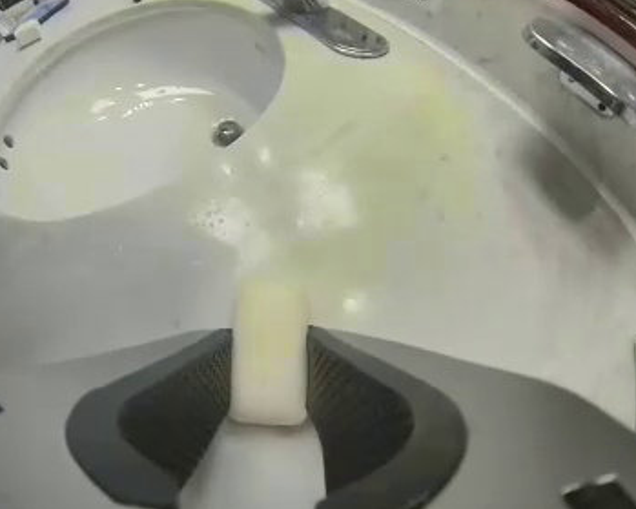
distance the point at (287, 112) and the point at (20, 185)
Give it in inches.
Around 11.9 inches.
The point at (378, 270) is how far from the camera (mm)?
It's 140 millimetres away.
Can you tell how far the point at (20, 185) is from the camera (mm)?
Its depth is about 189 millimetres.
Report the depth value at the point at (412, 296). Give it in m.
Looks like 0.136 metres.
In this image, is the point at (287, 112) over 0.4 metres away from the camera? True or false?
false
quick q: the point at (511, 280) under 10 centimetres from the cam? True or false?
false
